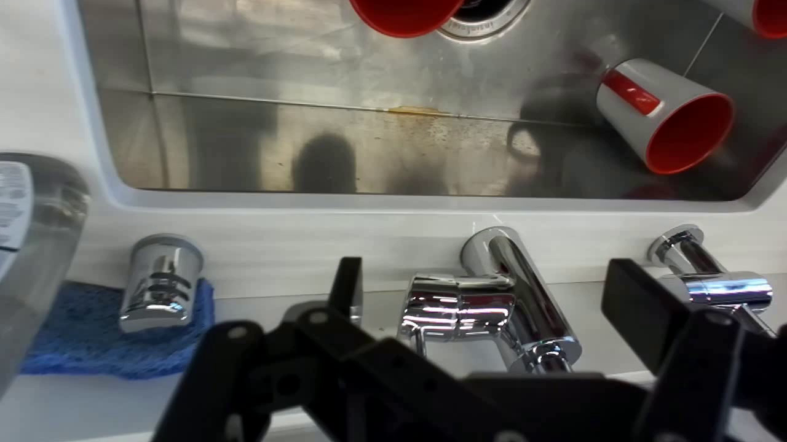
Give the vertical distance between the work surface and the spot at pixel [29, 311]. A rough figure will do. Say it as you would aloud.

Ninety-eight millimetres

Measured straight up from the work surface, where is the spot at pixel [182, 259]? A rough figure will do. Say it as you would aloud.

Sixteen millimetres

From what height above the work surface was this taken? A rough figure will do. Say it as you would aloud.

Two hundred fifty-two millimetres

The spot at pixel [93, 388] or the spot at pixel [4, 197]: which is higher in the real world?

The spot at pixel [93, 388]

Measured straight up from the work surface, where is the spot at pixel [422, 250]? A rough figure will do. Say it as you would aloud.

Zero millimetres

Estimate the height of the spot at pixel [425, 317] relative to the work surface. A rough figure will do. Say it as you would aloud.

Seventy-one millimetres

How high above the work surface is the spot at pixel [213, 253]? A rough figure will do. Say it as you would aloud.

Zero millimetres

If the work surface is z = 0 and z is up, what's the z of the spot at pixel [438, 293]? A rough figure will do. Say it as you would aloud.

Sixty-one millimetres

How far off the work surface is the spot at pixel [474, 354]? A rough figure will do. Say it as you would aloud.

Sixty-eight millimetres

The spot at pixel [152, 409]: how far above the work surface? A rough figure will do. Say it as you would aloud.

Eighty-six millimetres

